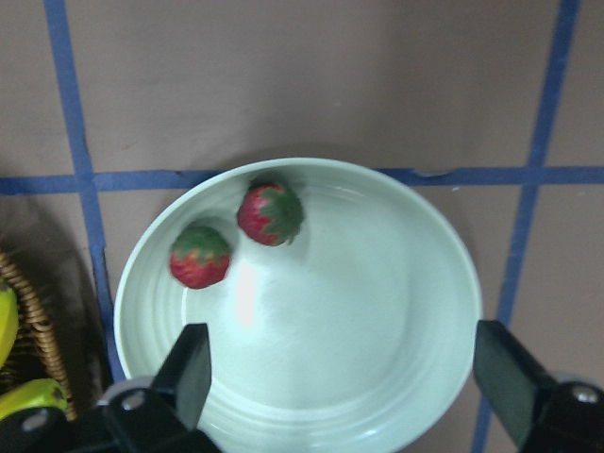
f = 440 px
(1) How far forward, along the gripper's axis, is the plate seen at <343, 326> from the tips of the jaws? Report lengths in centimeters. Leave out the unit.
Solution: 9.1
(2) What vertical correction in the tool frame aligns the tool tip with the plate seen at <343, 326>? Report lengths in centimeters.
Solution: down 4.0
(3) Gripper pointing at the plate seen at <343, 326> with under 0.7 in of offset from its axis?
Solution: No.
